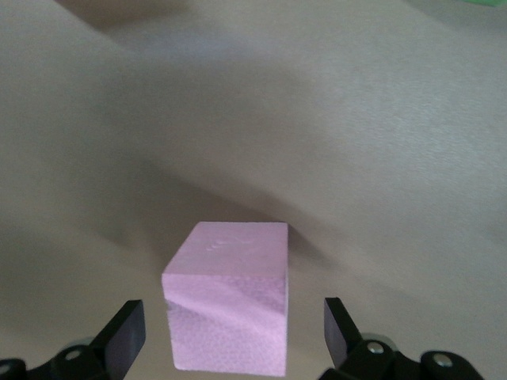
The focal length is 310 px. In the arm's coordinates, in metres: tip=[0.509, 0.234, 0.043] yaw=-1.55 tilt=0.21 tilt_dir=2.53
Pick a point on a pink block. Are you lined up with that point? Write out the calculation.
Pink block: at (224, 281)
Where the gripper would land: (235, 302)
Offset right in the picture ≈ 0.000 m
Offset up in the picture ≈ 0.026 m
Picture right, in the arm's axes = (cos(yaw), sin(yaw)) = (cos(-1.55), sin(-1.55)) = (0.021, -1.000)
Picture up, in the arm's axes = (-sin(yaw), cos(yaw)) = (1.000, 0.021)
Move = offset right × picture right + offset up × picture up = 0.000 × (0.021, -1.000) + 0.026 × (1.000, 0.021) = (0.026, 0.001) m
Target = tip + move = (0.509, 0.234) + (0.026, 0.001) = (0.535, 0.235) m
Length of the move = √(0.026² + 0.001²) = 0.026 m
Lined up (within 0.02 m)? 0.026 ≥ 0.02, so no
